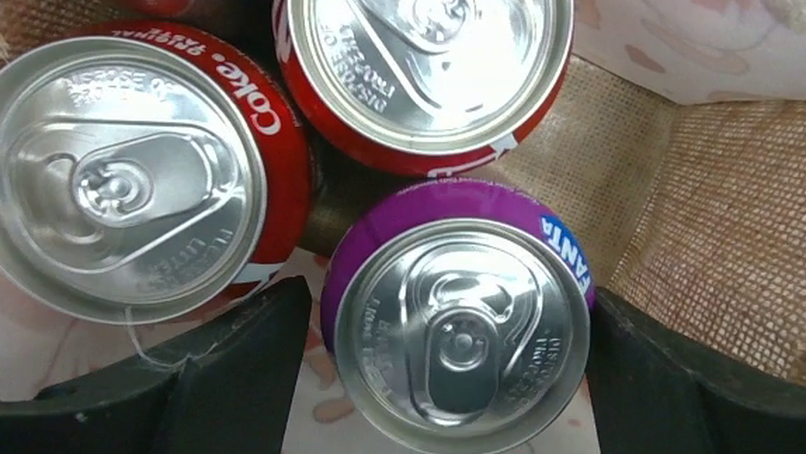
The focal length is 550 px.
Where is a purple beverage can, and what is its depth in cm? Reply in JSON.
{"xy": [459, 294], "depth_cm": 11.8}
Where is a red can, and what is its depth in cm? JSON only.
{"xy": [423, 16], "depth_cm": 10.2}
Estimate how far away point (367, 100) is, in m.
0.104
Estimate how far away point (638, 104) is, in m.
0.227
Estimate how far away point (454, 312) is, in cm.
11.8
